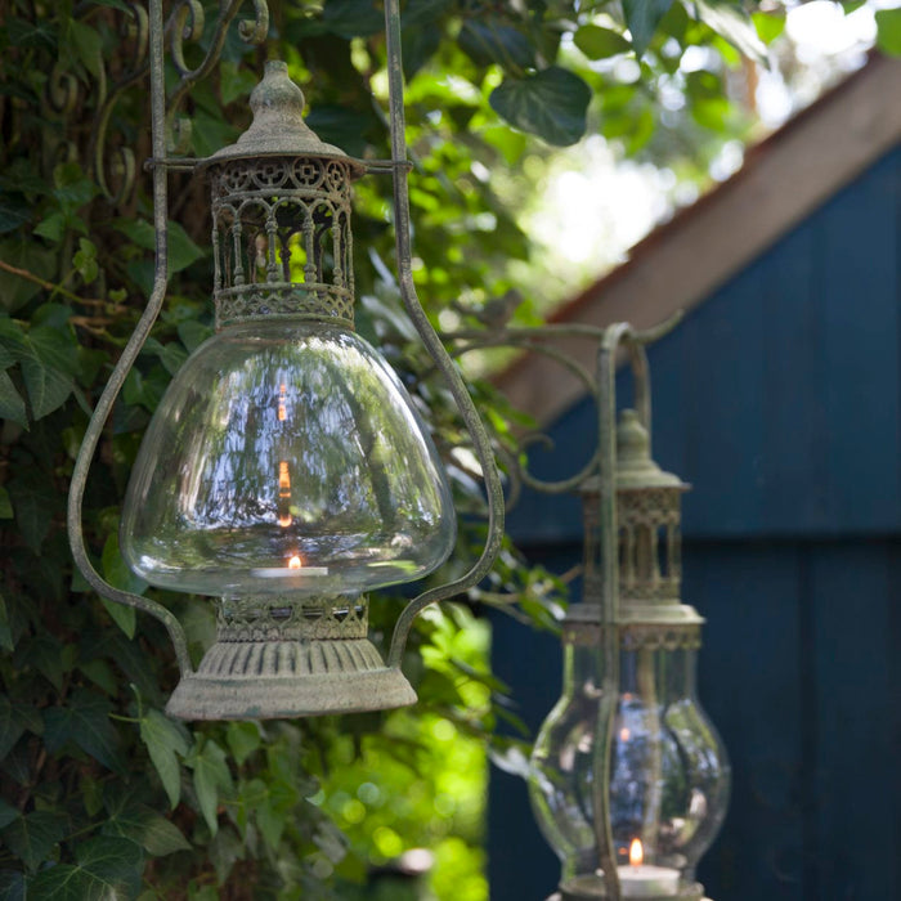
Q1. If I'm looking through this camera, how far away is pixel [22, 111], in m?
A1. 1.43 m

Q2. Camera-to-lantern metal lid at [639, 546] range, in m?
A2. 1.55 m

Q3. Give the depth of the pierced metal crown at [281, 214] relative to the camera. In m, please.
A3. 1.13 m

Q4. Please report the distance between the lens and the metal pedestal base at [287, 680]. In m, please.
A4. 1.03 m

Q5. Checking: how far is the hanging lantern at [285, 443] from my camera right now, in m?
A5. 1.03 m

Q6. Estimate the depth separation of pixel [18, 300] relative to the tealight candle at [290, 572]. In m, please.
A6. 0.31 m

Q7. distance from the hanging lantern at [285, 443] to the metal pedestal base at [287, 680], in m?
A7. 0.12 m

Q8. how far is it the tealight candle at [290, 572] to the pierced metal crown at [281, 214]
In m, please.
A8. 0.22 m

